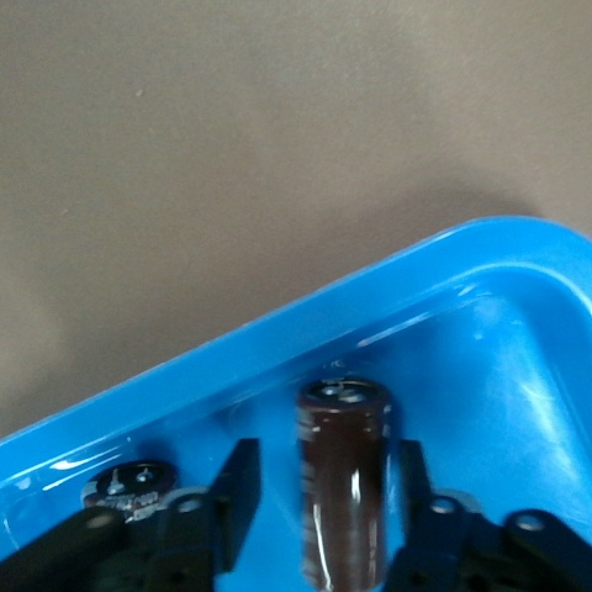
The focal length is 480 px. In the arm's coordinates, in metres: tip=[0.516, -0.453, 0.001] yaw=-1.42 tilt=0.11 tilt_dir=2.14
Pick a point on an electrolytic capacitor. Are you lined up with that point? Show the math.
Electrolytic capacitor: at (344, 475)
Spot straight below the gripper: (327, 481)
Error right in the picture ~ 0.010 m
Error up in the picture ~ 0.018 m
Picture right, in the arm's axes = (cos(yaw), sin(yaw)) = (cos(-1.42), sin(-1.42)) = (0.150, -0.989)
Picture up, in the arm's axes = (-sin(yaw), cos(yaw)) = (0.989, 0.150)
Move = error right * picture right + error up * picture up = 0.010 * (0.150, -0.989) + 0.018 * (0.989, 0.150) = (0.019, -0.007) m
New position = tip + move = (0.516, -0.453) + (0.019, -0.007) = (0.535, -0.460) m
Length of the move = sqrt(0.019**2 + (-0.007)**2) = 0.02025 m
Lined up (within 0.02 m)? 0.02025 >= 0.02, so no
